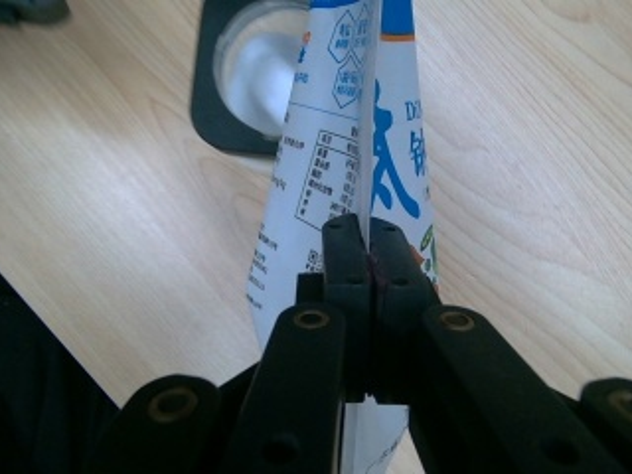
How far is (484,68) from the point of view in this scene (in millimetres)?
249

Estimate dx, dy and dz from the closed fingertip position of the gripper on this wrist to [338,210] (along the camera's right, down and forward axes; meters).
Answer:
(-0.004, -0.014, 0.016)

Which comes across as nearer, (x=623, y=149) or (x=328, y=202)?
(x=328, y=202)

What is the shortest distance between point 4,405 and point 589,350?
0.379m

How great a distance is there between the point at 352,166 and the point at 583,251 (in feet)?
0.638

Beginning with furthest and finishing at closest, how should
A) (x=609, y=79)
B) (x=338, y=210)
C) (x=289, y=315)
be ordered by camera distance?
1. (x=609, y=79)
2. (x=338, y=210)
3. (x=289, y=315)

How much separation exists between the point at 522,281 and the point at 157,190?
0.223 m

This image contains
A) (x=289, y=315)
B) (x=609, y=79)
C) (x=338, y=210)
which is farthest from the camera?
(x=609, y=79)

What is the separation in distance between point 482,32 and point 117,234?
0.247 m

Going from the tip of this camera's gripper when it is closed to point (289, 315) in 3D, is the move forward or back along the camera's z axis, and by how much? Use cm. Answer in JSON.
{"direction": "back", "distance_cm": 3.8}

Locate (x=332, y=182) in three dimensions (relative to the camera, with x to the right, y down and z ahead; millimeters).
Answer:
(5, -16, 128)

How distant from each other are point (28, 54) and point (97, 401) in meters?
0.235

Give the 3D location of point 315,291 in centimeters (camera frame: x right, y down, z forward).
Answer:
(0.0, 1.1, 9.1)

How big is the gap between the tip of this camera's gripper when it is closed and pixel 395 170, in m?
0.032

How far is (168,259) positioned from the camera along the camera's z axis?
258 millimetres

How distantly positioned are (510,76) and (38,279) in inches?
12.09

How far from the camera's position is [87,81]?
0.259m

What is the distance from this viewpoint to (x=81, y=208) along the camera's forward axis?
26.0 centimetres

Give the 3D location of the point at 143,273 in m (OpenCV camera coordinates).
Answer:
(-0.103, 0.022, 0.259)

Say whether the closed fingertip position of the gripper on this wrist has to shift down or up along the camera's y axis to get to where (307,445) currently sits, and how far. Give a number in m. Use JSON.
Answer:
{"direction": "down", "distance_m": 0.017}

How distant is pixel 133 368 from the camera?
0.260m

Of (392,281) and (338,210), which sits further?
(338,210)

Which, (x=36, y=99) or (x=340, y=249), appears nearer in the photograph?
(x=340, y=249)

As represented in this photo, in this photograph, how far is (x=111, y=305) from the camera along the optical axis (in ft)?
0.852

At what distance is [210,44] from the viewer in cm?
17.3

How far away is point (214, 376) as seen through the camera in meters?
0.257

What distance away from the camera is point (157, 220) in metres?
0.258
